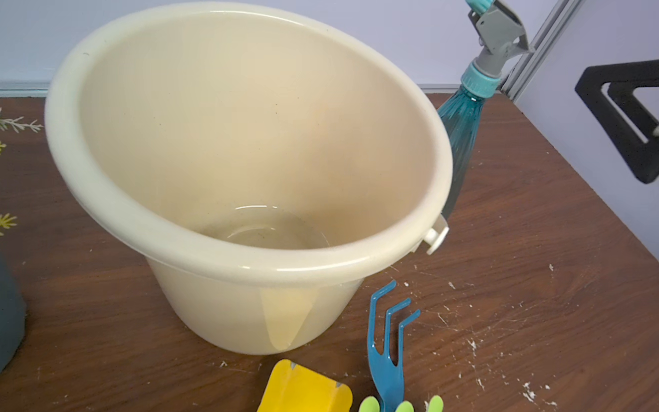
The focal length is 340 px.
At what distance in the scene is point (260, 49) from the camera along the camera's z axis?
10.82 inches

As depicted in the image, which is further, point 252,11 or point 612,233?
point 612,233

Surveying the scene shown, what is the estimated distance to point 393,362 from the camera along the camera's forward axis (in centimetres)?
30.6

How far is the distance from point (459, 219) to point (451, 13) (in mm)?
352

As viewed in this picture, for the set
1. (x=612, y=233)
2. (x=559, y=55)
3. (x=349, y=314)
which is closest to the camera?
(x=349, y=314)

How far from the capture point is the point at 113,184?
5.91 inches

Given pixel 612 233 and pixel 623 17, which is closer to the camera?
pixel 612 233

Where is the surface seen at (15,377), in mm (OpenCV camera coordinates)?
(-228, 117, 245)

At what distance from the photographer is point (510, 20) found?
26.1cm

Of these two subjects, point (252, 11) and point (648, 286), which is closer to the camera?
point (252, 11)

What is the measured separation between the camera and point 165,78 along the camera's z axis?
243mm

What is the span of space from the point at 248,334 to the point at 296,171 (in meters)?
0.159

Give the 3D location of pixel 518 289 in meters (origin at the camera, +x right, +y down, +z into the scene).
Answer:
(0.232, 0.096, 0.396)

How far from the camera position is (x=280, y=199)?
36.0 centimetres

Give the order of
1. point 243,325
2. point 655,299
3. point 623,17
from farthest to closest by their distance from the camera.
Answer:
point 623,17 > point 655,299 > point 243,325

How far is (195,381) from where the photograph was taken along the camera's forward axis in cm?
26.6

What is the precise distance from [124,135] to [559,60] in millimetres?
773

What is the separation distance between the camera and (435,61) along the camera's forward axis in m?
0.649

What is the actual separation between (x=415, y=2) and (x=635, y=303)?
1.696 ft

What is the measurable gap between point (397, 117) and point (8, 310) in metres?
0.297

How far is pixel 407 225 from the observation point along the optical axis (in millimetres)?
165

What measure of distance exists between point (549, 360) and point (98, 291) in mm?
450

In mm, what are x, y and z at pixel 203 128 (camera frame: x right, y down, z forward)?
(-101, -57, 285)
